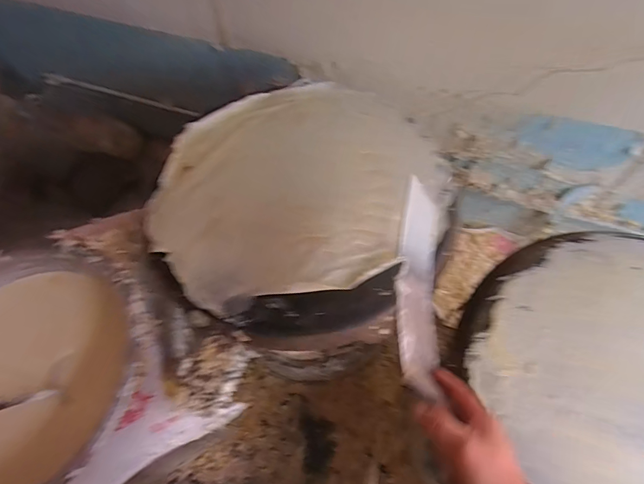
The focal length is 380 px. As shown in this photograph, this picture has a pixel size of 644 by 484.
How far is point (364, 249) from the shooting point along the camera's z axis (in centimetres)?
70.0

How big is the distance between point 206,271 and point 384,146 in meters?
0.439

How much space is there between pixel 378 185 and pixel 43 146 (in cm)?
170.7

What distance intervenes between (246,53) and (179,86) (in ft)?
1.225

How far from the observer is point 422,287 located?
20.02 inches

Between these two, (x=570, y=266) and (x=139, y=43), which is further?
(x=139, y=43)

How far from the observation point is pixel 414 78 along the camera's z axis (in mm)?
1050

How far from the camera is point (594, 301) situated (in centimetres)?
63.5

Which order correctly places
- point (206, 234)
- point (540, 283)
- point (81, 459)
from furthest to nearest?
point (206, 234)
point (540, 283)
point (81, 459)

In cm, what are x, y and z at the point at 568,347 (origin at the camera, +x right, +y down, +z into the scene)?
(38.3, 16.4, 58.9)

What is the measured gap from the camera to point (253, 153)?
0.811 meters

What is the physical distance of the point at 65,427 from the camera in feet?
2.234

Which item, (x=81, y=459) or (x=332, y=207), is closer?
(x=81, y=459)

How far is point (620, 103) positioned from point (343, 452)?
1.210 metres

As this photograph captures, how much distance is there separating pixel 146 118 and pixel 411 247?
1.515 metres

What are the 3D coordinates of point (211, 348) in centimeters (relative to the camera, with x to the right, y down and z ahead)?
(-21.0, 20.2, 71.9)

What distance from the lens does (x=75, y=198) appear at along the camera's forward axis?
1.759 m

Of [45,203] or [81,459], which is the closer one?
[81,459]

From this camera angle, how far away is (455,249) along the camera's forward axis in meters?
1.535

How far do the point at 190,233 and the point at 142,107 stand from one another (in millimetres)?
1138

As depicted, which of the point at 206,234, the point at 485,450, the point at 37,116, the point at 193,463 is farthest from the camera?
the point at 37,116

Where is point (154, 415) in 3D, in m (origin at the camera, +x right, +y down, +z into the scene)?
(-0.314, 0.325, 0.709)

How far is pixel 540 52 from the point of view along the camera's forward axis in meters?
0.900
